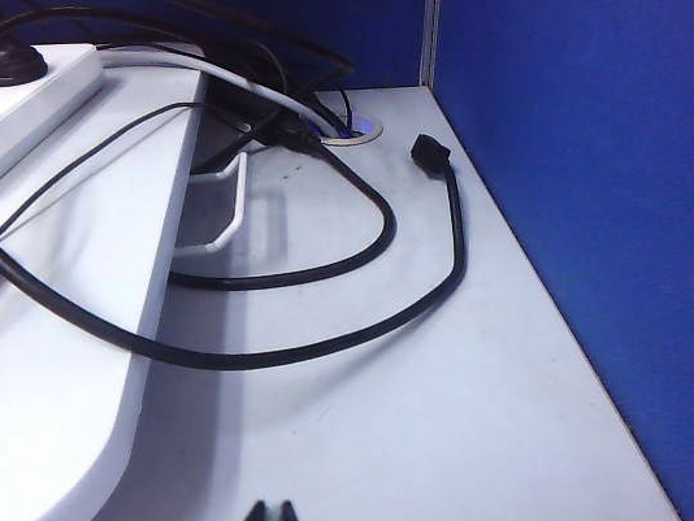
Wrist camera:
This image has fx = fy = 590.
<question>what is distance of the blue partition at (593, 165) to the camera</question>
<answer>27.3 centimetres</answer>
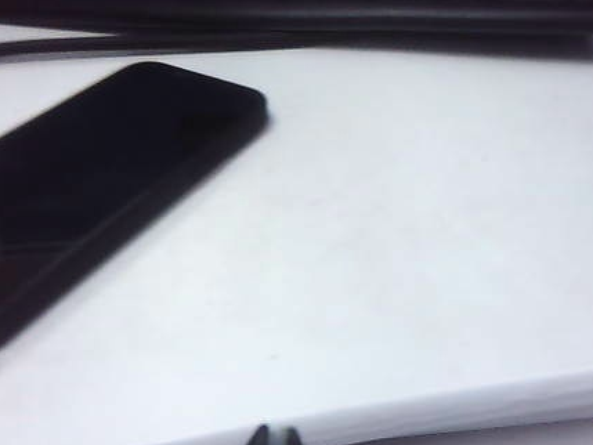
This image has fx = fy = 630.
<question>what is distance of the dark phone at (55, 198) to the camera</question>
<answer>23.8 centimetres</answer>
